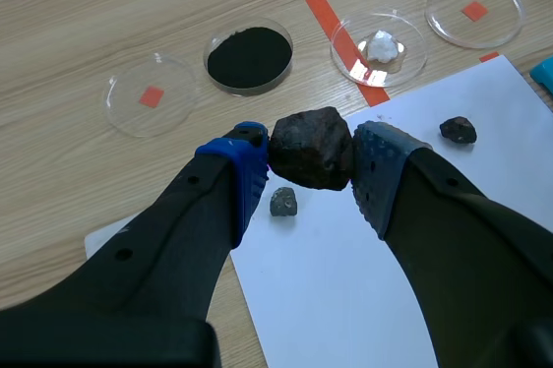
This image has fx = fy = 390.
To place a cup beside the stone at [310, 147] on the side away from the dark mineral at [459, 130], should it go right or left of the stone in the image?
left
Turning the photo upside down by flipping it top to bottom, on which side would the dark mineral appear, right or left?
right
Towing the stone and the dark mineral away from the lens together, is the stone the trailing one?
yes
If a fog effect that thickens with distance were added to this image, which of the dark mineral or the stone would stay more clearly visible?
the stone
